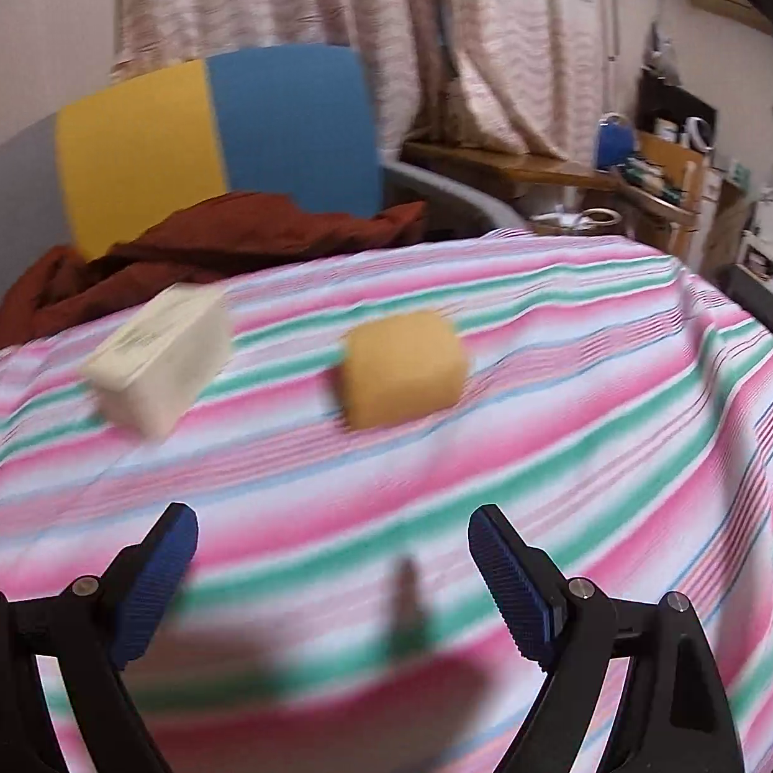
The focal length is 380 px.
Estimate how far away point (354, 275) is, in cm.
32.8
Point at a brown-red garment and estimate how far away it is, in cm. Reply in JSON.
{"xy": [235, 233], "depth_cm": 42.9}
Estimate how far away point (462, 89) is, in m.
0.74
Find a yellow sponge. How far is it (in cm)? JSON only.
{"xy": [404, 370], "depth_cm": 18.5}
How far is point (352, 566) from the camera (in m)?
0.15
